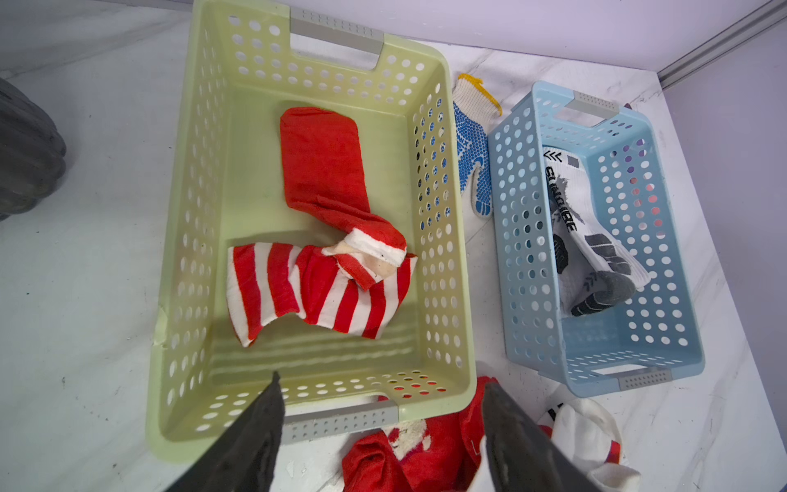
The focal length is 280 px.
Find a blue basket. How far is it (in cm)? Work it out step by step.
Position in the image: (643, 333)
Edge pixels: (497, 254), (671, 216)
Span in pixels = sqrt((671 - 497)^2 + (254 - 216)^2) = 178 px
Actual span ≈ 22.6 cm
Depth = focal length * actual span / span in pixels = 280 * 22.6 / 178 = 35.6 cm
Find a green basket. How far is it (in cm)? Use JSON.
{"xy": [247, 79], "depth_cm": 27.0}
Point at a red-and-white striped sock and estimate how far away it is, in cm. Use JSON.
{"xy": [283, 279], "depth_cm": 21.6}
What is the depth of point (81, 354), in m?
0.205
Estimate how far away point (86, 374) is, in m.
0.204
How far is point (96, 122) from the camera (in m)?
0.235
